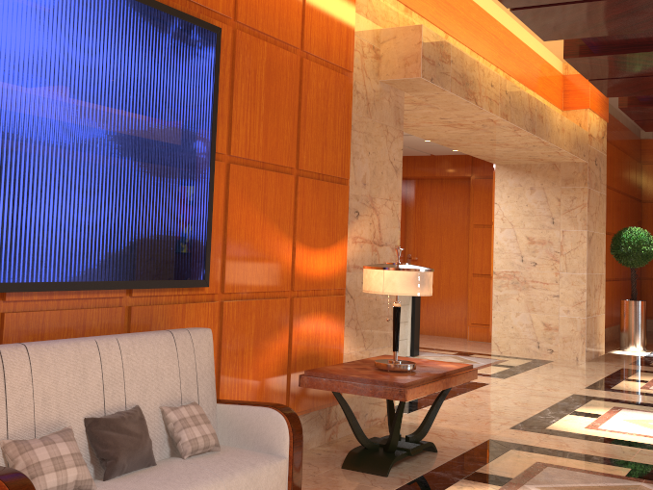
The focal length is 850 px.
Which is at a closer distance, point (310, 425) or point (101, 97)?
point (101, 97)

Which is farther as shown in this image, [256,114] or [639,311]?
[639,311]

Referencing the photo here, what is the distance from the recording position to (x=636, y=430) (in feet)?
24.0

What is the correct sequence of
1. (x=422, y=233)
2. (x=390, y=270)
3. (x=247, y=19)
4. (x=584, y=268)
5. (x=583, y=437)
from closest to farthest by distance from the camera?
1. (x=247, y=19)
2. (x=390, y=270)
3. (x=583, y=437)
4. (x=584, y=268)
5. (x=422, y=233)

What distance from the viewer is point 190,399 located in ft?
13.6

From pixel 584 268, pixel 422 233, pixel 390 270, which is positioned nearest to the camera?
pixel 390 270

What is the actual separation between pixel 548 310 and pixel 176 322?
869 cm

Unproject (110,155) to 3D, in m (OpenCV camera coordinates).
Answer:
(-1.02, -0.42, 3.95)

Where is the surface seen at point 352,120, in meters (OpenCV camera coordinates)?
(0.19, -0.94, 6.41)

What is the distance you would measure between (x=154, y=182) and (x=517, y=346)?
914 centimetres

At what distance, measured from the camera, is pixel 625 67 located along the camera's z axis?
8.53 meters

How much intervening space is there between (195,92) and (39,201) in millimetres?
1249

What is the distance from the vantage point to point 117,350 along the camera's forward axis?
3.75 metres

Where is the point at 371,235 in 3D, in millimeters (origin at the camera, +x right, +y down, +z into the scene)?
(348, -79, 6757)

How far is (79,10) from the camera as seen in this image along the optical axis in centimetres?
373

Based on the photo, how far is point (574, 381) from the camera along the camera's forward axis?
33.0 ft

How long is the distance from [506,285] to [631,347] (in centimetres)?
271

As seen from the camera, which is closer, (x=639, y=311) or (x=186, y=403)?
(x=186, y=403)

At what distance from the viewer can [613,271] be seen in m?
15.6

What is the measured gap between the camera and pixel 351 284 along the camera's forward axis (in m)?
6.47

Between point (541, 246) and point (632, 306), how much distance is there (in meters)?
2.48

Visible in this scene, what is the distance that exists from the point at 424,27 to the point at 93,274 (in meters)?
3.82

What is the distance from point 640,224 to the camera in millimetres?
18243
